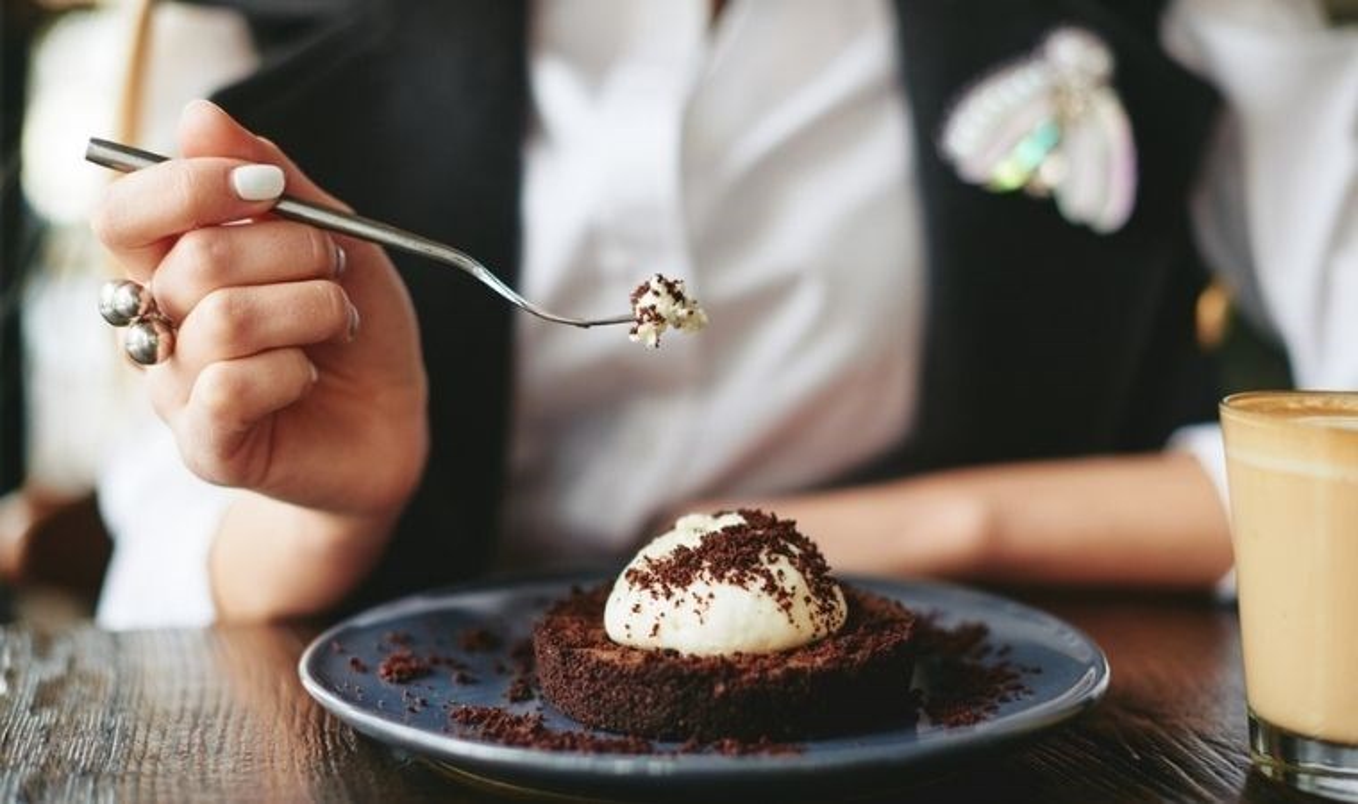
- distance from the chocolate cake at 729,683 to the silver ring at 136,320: 19.4 centimeters
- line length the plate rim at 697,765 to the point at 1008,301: 40.6 centimeters
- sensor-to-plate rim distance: 45.6 centimeters
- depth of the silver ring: 54.6 centimeters
